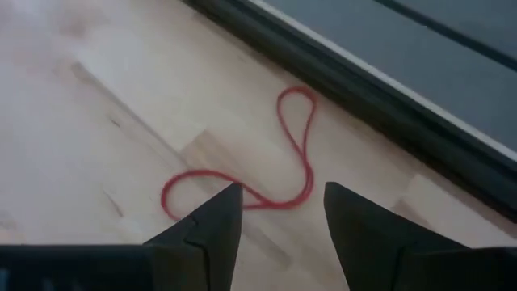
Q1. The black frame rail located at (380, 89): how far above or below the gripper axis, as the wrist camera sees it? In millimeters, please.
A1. I'd say 32 mm up.

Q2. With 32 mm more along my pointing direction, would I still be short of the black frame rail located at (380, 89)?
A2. Yes.

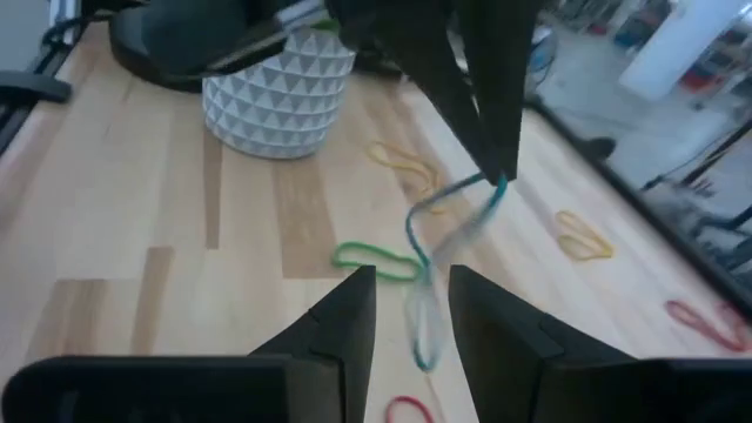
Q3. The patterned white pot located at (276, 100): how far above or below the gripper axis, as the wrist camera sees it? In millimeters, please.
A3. I'd say 32 mm up.

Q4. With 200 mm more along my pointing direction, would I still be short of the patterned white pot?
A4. Yes.

